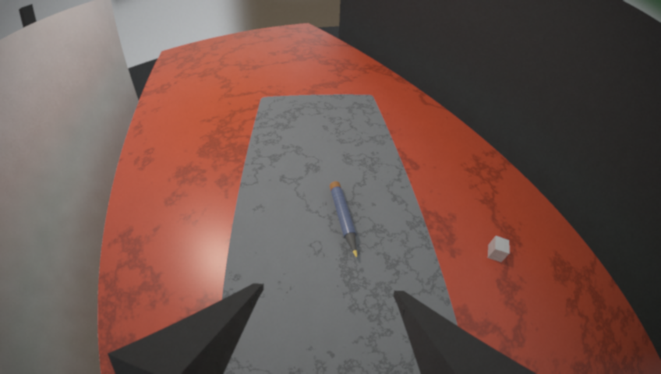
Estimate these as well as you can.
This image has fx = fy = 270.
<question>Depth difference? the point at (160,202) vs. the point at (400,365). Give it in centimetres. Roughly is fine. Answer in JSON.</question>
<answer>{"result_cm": 13}</answer>
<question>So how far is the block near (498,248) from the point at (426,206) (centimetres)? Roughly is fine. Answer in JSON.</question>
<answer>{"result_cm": 11}</answer>
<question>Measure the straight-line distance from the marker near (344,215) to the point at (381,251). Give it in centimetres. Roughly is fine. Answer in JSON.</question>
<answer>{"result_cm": 6}</answer>
